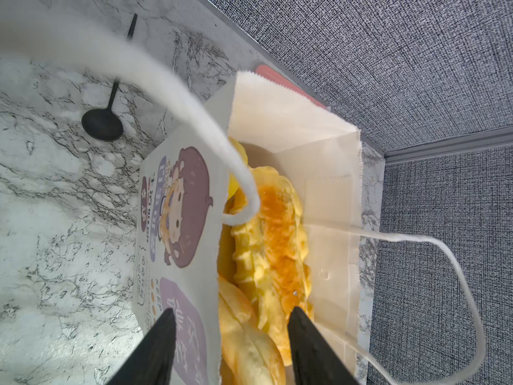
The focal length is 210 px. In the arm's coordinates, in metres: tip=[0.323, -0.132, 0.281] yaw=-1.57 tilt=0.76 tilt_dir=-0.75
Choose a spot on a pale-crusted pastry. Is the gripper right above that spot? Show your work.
Pale-crusted pastry: at (251, 355)
Spot straight below the gripper: (160, 269)
Offset right in the picture ≈ 0.022 m
Offset up in the picture ≈ -0.026 m
Picture right, in the arm's axes = (cos(yaw), sin(yaw)) = (cos(-1.57), sin(-1.57)) = (0.001, -1.000)
Picture up, in the arm's axes = (-sin(yaw), cos(yaw)) = (1.000, 0.001)
Move = offset right × picture right + offset up × picture up = 0.022 × (0.001, -1.000) + (-0.026) × (1.000, 0.001) = (-0.026, -0.022) m
New position = tip + move = (0.323, -0.132) + (-0.026, -0.022) = (0.297, -0.154) m
Distance to move = √((-0.026)² + (-0.022)²) = 0.034 m
Lined up (within 0.02 m)? 0.034 ≥ 0.02, so no
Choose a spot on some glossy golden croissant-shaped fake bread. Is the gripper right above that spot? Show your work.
Glossy golden croissant-shaped fake bread: at (272, 276)
Spot straight below the gripper: (160, 269)
Offset right in the picture ≈ 0.062 m
Offset up in the picture ≈ 0.001 m
Picture right, in the arm's axes = (cos(yaw), sin(yaw)) = (cos(-1.57), sin(-1.57)) = (0.001, -1.000)
Picture up, in the arm's axes = (-sin(yaw), cos(yaw)) = (1.000, 0.001)
Move = offset right × picture right + offset up × picture up = 0.062 × (0.001, -1.000) + 0.001 × (1.000, 0.001) = (0.001, -0.062) m
New position = tip + move = (0.323, -0.132) + (0.001, -0.062) = (0.324, -0.194) m
Distance to move = √(0.001² + (-0.062)²) = 0.062 m
Lined up (within 0.02 m)? 0.062 ≥ 0.02, so no
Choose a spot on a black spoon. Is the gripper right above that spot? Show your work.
Black spoon: at (101, 123)
Spot straight below the gripper: (160, 269)
Offset right in the picture ≈ -0.040 m
Offset up in the picture ≈ 0.160 m
Picture right, in the arm's axes = (cos(yaw), sin(yaw)) = (cos(-1.57), sin(-1.57)) = (0.001, -1.000)
Picture up, in the arm's axes = (-sin(yaw), cos(yaw)) = (1.000, 0.001)
Move = offset right × picture right + offset up × picture up = -0.040 × (0.001, -1.000) + 0.160 × (1.000, 0.001) = (0.160, 0.040) m
New position = tip + move = (0.323, -0.132) + (0.160, 0.040) = (0.483, -0.092) m
Distance to move = √(0.160² + 0.040²) = 0.165 m
Lined up (within 0.02 m)? 0.165 ≥ 0.02, so no
